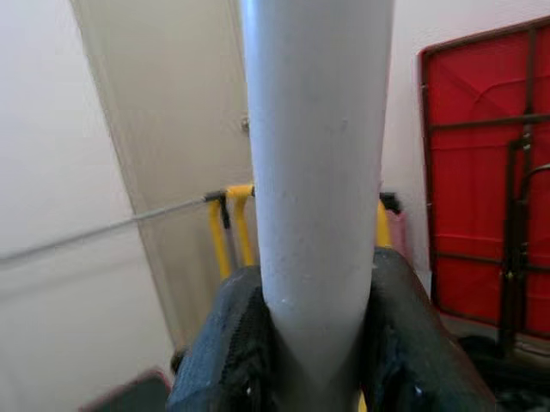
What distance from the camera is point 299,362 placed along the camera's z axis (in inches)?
2.77

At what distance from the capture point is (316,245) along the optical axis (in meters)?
0.06

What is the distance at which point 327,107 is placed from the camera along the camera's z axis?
0.07 meters

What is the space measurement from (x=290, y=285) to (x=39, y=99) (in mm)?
1042

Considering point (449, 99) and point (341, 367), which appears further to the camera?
point (449, 99)

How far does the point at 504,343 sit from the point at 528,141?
1.789 feet

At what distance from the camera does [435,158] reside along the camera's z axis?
3.283 ft

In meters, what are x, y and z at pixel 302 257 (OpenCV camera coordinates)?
(0.005, 0.010, 0.062)

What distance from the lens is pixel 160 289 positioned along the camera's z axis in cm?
113.2

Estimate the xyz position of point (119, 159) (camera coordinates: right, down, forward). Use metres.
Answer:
(-0.456, -0.128, 1.029)

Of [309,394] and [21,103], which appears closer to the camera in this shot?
[309,394]

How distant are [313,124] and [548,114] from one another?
1003 mm

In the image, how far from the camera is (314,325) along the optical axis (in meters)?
0.07

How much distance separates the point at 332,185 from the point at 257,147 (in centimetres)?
1.6

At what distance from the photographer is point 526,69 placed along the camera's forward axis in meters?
0.81

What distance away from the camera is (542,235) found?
2.863 feet

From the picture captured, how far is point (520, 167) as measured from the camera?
2.856 feet

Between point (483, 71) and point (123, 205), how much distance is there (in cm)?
102.9

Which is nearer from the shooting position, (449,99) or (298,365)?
(298,365)

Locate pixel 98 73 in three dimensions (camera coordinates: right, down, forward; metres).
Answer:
(-0.498, -0.366, 0.984)

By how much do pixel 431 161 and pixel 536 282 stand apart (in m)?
0.41
